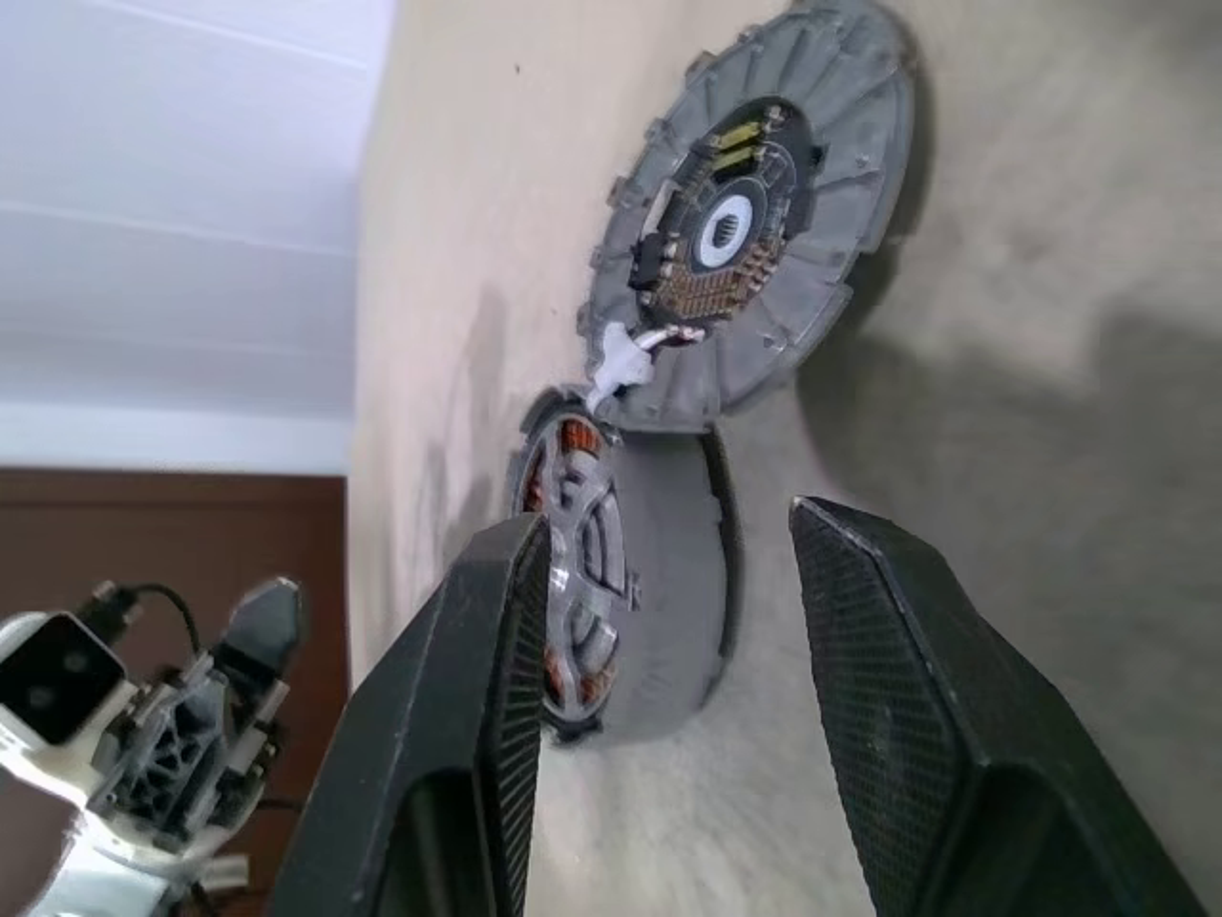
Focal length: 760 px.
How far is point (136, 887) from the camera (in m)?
0.306
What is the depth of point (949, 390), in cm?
10.2
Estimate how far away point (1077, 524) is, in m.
0.086
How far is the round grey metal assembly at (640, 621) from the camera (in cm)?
15.6
